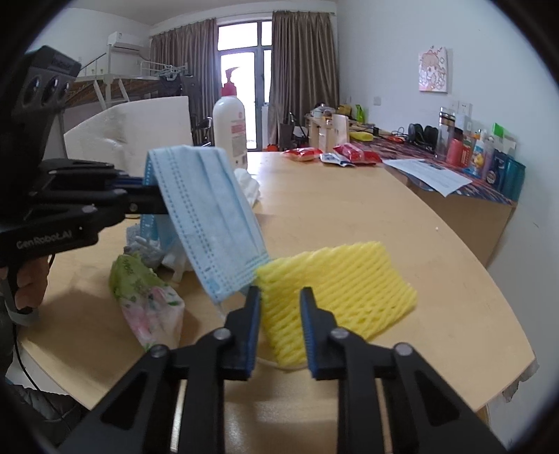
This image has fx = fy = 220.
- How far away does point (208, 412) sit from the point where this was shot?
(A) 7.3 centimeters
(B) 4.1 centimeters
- B
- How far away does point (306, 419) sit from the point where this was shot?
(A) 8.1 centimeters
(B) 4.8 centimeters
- A
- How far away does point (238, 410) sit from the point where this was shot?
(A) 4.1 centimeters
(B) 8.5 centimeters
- B
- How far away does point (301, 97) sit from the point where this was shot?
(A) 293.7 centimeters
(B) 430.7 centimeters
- A
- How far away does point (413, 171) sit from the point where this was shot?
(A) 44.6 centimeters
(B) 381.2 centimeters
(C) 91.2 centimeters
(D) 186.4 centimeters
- A
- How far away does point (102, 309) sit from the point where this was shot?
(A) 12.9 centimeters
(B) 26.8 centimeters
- A
